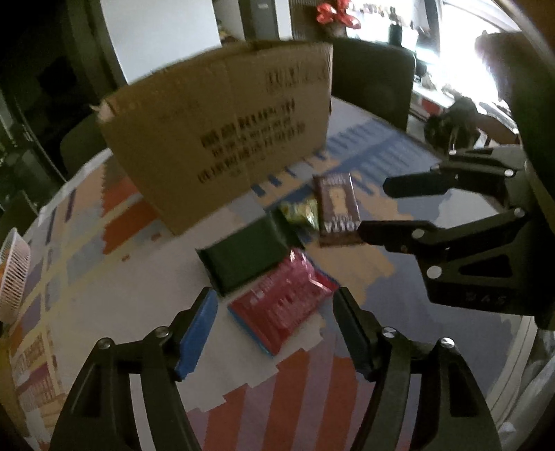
Q1. How must the dark green packet seen at column 243, row 256 translate in the camera frame (left/right, up/down, forward/back) to arrive where the red snack packet seen at column 290, row 293 is? In m, please.
A1. 0.039 to the right, then 0.027 down, then 0.026 back

Q2. To get to the dark green packet seen at column 243, row 256, must the brown Costa biscuit bar move right or left in the picture?
A2. left

Q3. To get the brown Costa biscuit bar onto the red snack packet seen at column 290, row 293, is the required image direction down or up?
A3. down

